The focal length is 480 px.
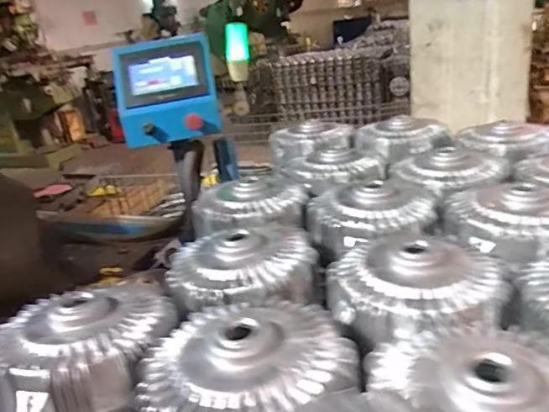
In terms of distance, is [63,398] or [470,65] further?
[470,65]

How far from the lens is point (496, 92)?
1530 millimetres

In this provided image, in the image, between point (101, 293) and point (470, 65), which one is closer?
point (101, 293)

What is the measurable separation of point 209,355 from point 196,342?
0.110 ft

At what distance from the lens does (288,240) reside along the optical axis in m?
0.621

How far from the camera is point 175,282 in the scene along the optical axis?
0.586m

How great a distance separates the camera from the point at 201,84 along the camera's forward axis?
1105 millimetres

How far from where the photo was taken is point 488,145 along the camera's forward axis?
89.5 cm

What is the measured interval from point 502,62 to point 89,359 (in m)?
1.490

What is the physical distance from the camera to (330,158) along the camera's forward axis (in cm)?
89.3

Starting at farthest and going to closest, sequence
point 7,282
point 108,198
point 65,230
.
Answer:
point 108,198
point 65,230
point 7,282

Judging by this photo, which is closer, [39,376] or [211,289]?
[39,376]

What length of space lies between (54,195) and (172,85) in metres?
1.500

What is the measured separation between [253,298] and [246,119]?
2113mm

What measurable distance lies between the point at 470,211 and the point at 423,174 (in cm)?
15.9

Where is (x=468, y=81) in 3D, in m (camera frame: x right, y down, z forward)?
(0.628, -0.403, 1.561)

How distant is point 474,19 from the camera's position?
1.479 meters

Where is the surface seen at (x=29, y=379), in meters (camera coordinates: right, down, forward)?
(-0.228, 0.161, 0.449)

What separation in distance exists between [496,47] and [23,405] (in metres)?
1.549

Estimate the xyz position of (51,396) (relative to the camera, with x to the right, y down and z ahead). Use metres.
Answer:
(-0.206, 0.176, 0.447)

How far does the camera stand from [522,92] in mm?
1497

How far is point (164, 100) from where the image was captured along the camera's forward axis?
1.090 meters

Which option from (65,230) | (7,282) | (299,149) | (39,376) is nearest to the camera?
(39,376)
